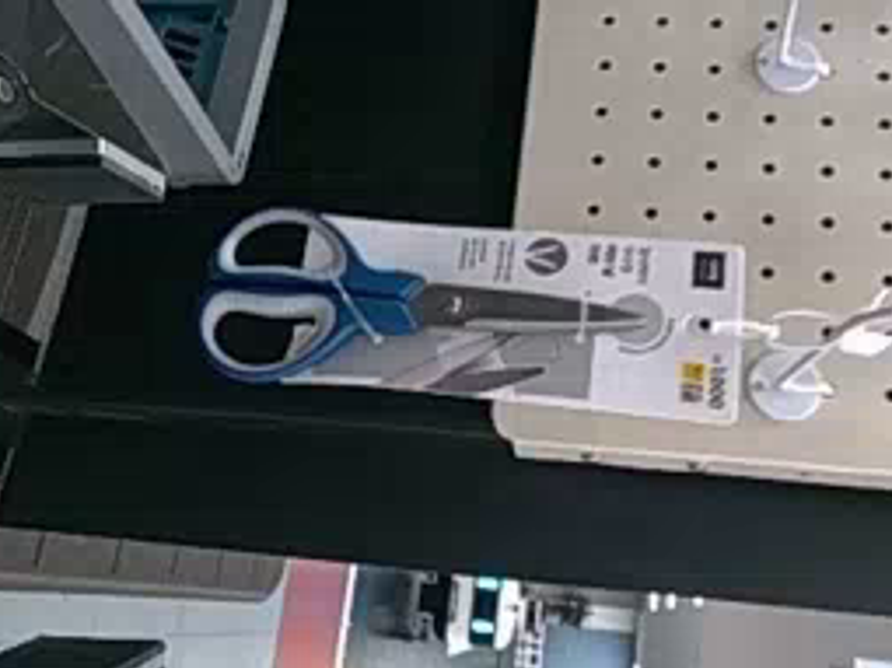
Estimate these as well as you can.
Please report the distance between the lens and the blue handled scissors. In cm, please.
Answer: Estimated at 29.1 centimeters.
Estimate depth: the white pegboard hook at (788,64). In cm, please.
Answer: Approximately 39.2 centimeters.
